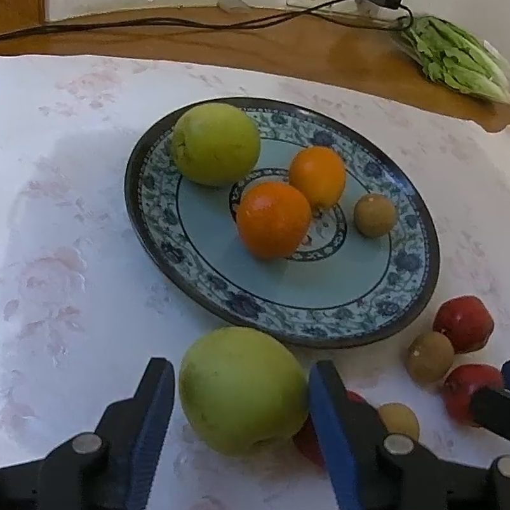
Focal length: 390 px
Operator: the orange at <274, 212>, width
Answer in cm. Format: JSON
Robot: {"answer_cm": 3.2}
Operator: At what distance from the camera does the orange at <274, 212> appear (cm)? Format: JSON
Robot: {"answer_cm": 16.7}
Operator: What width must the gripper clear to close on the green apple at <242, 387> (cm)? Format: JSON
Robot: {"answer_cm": 3.8}
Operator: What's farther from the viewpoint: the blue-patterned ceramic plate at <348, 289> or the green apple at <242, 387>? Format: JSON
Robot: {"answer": "blue-patterned ceramic plate"}
